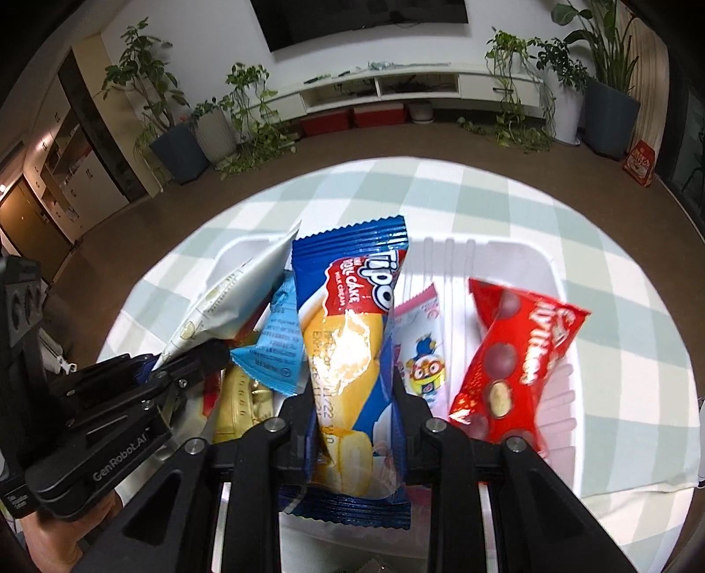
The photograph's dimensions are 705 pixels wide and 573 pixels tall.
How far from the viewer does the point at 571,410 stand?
9.8cm

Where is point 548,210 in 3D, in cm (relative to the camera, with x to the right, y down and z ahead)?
(19.8, -9.6, 20.9)

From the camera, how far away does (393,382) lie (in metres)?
0.105

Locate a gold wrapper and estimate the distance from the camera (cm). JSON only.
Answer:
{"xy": [243, 406], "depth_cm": 15.1}

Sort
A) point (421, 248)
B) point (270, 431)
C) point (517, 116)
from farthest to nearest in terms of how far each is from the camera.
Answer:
point (517, 116) → point (421, 248) → point (270, 431)

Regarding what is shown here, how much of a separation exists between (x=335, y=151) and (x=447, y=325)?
1.581m

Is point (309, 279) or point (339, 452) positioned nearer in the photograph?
point (339, 452)

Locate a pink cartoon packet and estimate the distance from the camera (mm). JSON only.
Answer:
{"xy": [419, 344], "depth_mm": 155}

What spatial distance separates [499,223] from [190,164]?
231.6cm

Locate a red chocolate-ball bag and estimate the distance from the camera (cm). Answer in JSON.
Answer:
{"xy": [516, 353], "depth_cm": 10.6}

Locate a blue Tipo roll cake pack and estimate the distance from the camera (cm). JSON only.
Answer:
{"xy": [348, 326], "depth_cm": 10.2}

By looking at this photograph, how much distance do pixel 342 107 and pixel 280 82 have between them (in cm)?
52.0

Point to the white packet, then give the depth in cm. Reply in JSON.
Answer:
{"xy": [229, 300], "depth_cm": 14.0}

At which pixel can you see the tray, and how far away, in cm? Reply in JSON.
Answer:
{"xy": [507, 265], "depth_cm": 17.5}

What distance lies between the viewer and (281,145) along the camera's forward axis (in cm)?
157.8

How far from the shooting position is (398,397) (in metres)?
0.095

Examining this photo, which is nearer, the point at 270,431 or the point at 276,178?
the point at 270,431

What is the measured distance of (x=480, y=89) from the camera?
3.426 ft

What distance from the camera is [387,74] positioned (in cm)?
116.2

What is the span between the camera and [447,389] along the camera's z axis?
14.3cm

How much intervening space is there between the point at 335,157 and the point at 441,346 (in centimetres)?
151.4

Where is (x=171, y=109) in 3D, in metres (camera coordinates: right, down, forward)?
(-1.474, -1.584, 1.387)

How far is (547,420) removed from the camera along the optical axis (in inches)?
4.35
